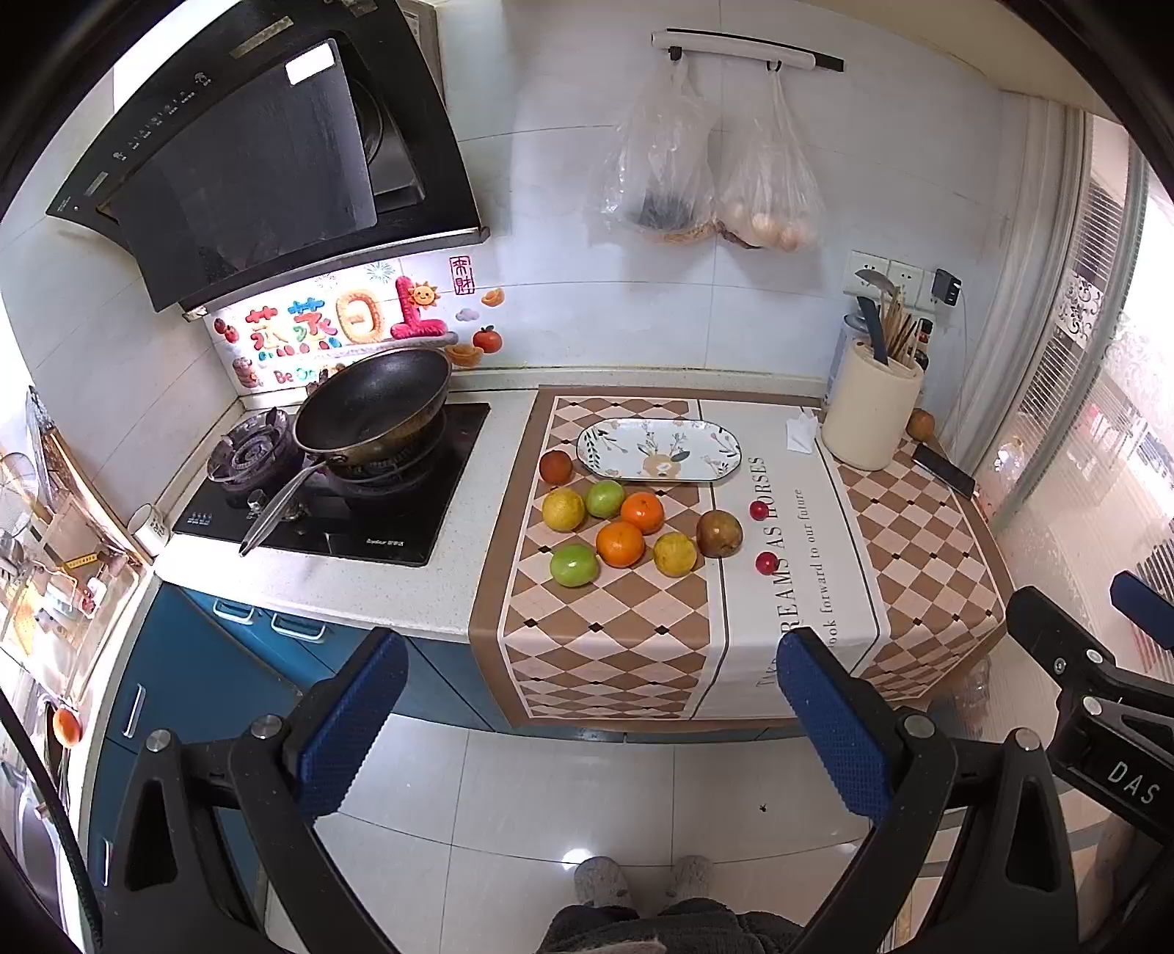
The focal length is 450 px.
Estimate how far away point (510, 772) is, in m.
1.07
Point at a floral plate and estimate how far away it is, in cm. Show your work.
Location: (625, 448)
Edges: (576, 447), (741, 452)
Span in pixels = √((741 - 576)² + (452 - 447)²) = 165 px
Actual span ≈ 28.3 cm
Depth = focal length · actual span / span in pixels = 450 · 28.3 / 165 = 77.2 cm
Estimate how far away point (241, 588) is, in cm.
59.8
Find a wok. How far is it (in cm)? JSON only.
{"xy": [368, 412], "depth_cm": 79.4}
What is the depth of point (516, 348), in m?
0.88
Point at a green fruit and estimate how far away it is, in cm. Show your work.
Location: (572, 564)
Edges: (550, 571), (596, 559)
Span in pixels = √((596 - 550)² + (571 - 559)²) = 48 px
Actual span ≈ 6.2 cm
Depth = focal length · actual span / span in pixels = 450 · 6.2 / 48 = 58.1 cm
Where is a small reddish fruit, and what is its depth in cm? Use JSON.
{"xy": [486, 339], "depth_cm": 86.8}
